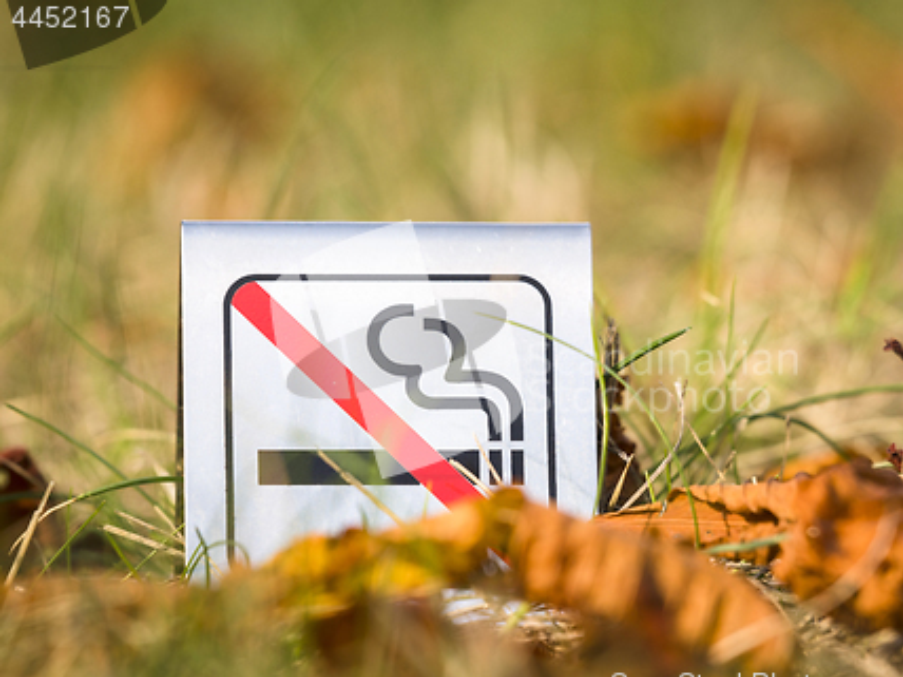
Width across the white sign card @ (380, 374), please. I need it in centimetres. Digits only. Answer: 6.2
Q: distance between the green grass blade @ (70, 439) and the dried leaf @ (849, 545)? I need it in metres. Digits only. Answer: 0.121
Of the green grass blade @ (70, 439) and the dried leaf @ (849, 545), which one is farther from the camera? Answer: green grass blade
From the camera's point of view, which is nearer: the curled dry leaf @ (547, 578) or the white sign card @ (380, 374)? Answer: curled dry leaf
